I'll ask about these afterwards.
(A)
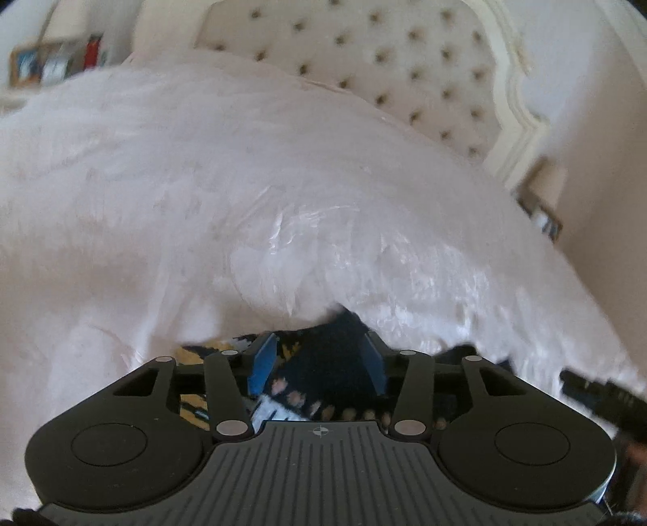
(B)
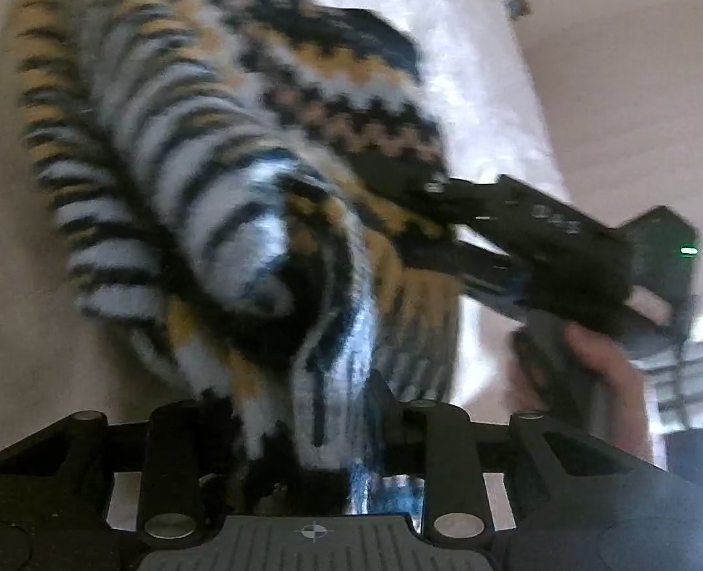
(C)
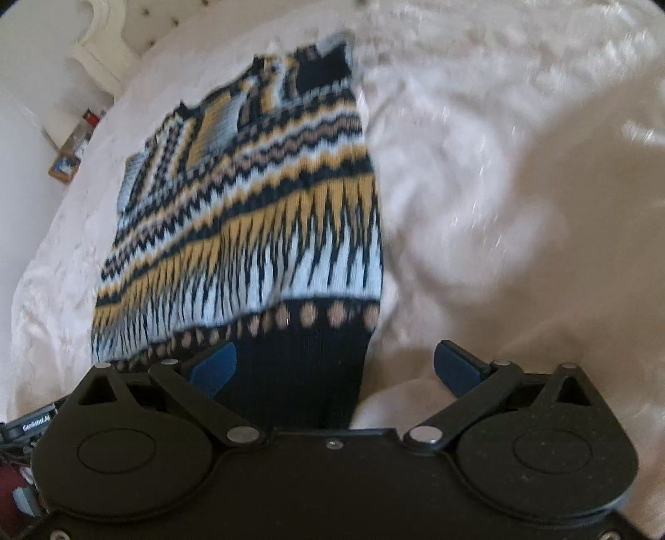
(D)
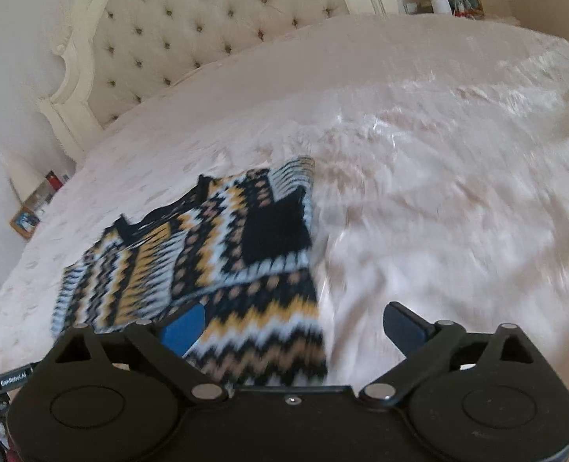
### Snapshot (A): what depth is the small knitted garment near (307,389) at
20.4 cm

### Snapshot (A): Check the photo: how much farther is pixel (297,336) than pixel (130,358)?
6.0 cm

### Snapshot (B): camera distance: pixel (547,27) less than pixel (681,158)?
no

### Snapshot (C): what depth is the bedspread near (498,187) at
16.4 cm

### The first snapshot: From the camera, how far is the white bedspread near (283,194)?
40.4 cm

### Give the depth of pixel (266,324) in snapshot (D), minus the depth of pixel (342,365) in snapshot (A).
-3.2 cm

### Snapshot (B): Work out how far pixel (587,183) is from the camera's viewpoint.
175.8 cm

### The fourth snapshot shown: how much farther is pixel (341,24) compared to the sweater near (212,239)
53.3 cm

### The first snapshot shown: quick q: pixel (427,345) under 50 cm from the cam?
yes

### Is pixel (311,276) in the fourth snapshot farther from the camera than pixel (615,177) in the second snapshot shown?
no

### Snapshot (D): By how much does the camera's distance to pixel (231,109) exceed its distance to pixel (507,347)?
57.7 cm

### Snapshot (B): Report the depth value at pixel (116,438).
8.5 cm

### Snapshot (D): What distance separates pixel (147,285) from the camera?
28.7 cm

